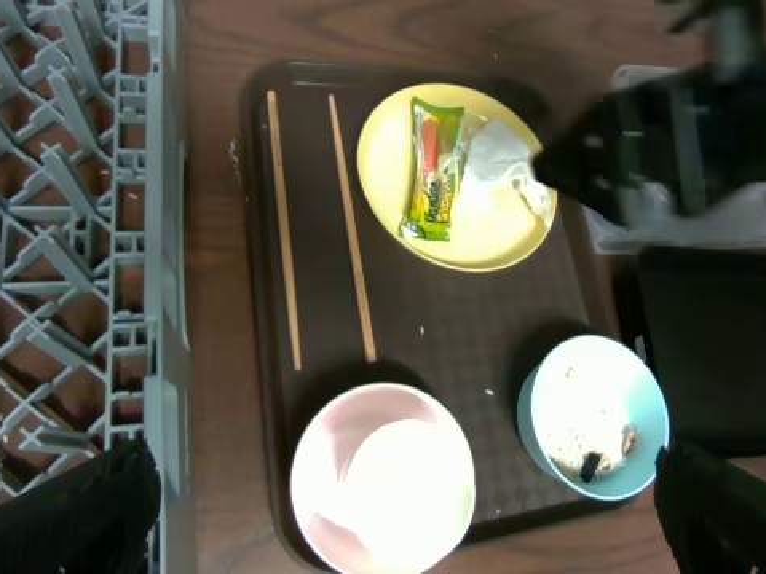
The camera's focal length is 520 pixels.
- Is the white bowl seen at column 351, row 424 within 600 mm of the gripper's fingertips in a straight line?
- Yes
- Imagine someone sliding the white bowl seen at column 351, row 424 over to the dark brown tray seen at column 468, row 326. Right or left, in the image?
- Right
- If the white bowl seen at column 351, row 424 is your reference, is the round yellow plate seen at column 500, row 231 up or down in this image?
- Up
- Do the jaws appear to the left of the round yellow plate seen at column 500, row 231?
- Yes
